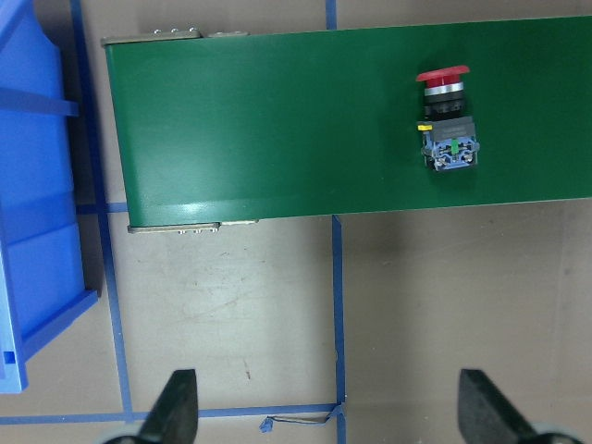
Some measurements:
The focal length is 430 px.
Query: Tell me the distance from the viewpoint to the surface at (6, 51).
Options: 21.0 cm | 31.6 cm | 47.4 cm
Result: 31.6 cm
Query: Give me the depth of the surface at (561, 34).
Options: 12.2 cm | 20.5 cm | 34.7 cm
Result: 34.7 cm
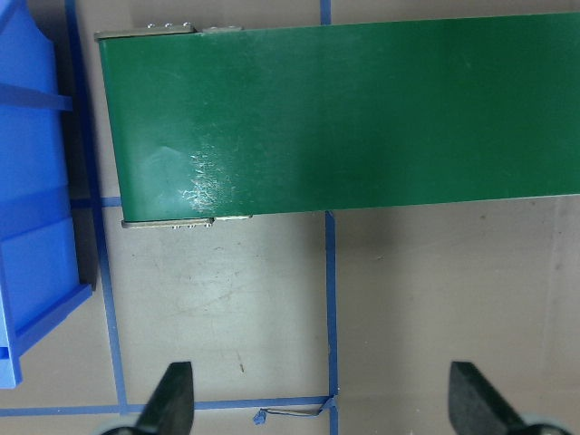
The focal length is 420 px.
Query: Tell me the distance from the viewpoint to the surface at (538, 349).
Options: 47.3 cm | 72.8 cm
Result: 47.3 cm
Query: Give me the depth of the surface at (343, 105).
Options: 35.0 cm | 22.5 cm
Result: 35.0 cm
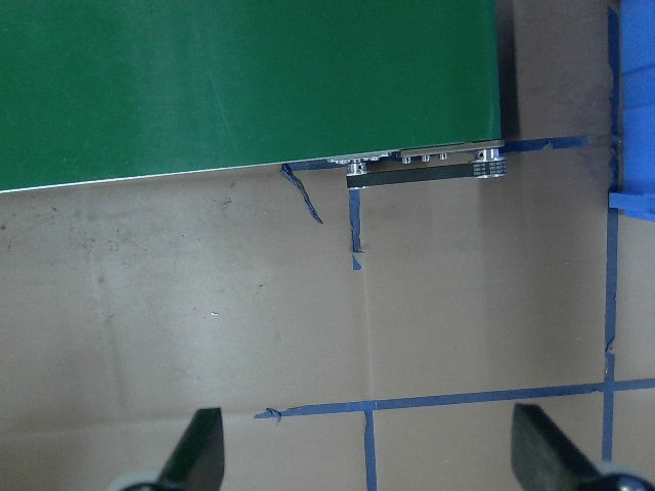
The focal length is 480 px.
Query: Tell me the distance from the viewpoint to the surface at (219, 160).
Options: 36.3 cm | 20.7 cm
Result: 36.3 cm
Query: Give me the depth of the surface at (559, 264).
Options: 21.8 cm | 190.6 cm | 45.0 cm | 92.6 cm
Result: 45.0 cm
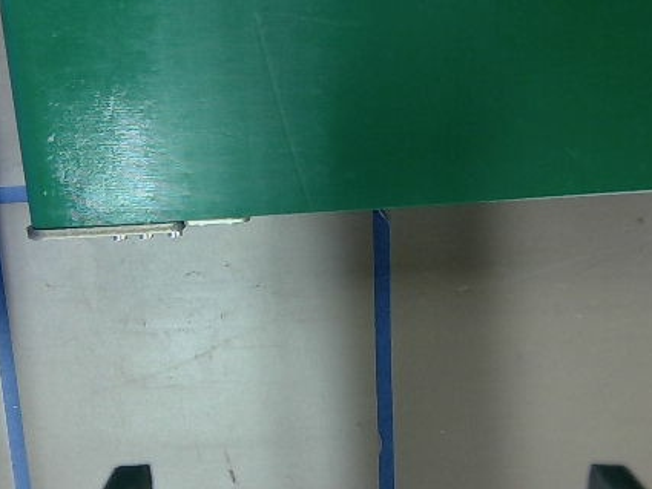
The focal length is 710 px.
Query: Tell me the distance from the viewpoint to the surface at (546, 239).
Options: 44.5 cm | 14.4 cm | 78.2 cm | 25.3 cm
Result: 44.5 cm
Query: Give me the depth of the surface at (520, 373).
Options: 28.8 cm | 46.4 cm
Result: 46.4 cm
